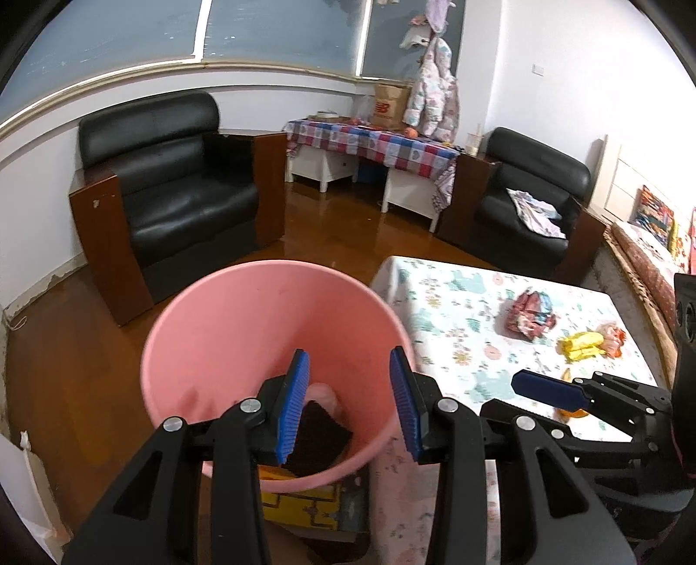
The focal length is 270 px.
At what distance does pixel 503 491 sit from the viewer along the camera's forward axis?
5.2 centimetres

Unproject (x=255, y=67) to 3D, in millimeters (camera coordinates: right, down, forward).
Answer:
(-598, -1396, 1201)

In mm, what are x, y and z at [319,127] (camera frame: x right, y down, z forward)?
(-205, -1110, 1623)

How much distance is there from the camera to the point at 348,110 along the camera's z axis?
2146mm

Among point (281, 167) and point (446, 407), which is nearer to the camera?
point (446, 407)

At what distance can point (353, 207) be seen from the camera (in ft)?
5.799

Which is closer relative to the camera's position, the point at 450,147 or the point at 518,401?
the point at 518,401

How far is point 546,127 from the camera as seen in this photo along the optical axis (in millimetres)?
1271

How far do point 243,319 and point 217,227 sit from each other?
77.6cm

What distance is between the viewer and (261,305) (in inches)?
11.63

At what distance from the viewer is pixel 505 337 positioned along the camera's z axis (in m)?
0.286

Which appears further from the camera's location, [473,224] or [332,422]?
[473,224]

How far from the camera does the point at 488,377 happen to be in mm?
241

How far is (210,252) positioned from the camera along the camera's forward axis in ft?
3.158

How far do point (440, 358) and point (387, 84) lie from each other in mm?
1993

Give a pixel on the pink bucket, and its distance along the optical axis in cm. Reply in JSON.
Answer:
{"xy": [209, 322], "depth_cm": 25.3}

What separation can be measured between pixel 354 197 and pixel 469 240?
90.8 centimetres

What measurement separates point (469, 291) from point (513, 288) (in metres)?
0.094
